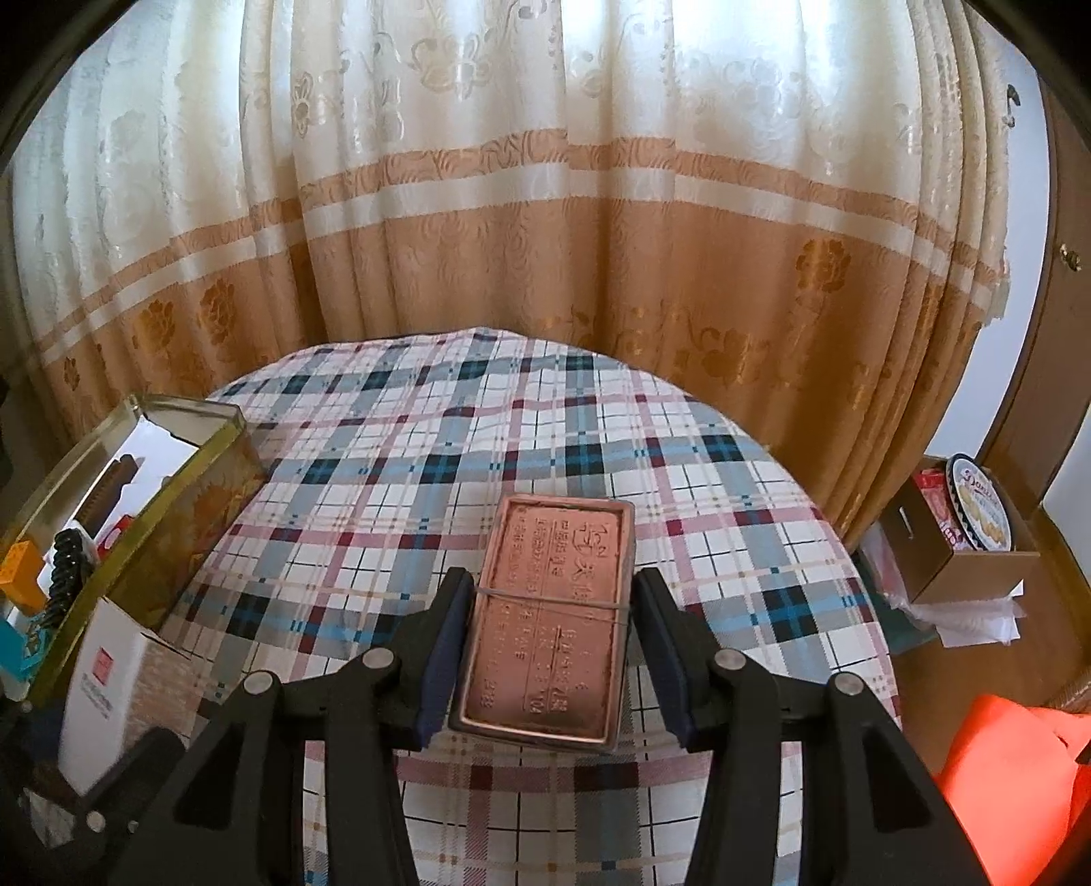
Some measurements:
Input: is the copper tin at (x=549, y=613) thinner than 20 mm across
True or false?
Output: false
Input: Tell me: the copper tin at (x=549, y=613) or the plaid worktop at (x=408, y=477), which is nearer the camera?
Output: Looking at the copper tin at (x=549, y=613) and the plaid worktop at (x=408, y=477), what sits nearer the lens is the copper tin.
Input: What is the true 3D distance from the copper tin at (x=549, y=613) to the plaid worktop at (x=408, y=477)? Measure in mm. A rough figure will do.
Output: Measured in 3D, the distance from the copper tin at (x=549, y=613) to the plaid worktop at (x=408, y=477) is 151 mm.
